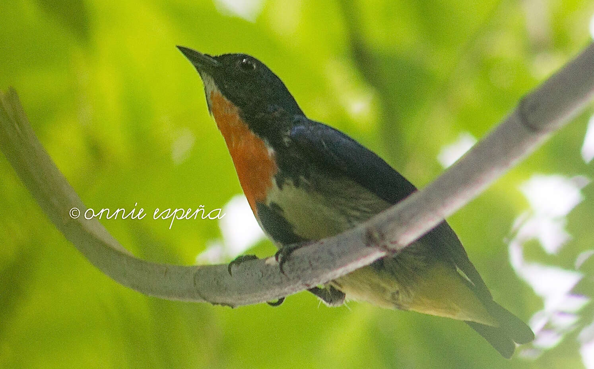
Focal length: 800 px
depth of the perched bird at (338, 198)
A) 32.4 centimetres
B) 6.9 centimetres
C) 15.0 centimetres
C
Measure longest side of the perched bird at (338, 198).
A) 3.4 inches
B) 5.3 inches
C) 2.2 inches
A
